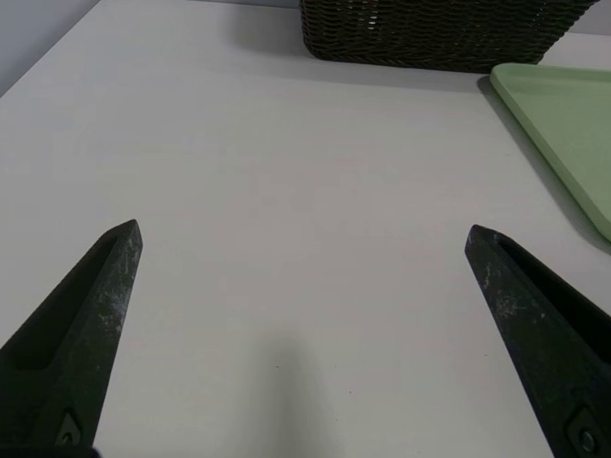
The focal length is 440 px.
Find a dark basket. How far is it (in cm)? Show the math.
Position in the image: (438, 35)
Opposite edges: (303, 36), (560, 36)
Apparent size = 560 - 303 = 257 px
Physical size ~ 23.7 cm
Depth = focal length * physical size / apparent size = 440 * 23.7 / 257 = 40.6 cm
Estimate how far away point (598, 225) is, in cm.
27.5
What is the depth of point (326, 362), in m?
0.199
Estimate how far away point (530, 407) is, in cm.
18.9
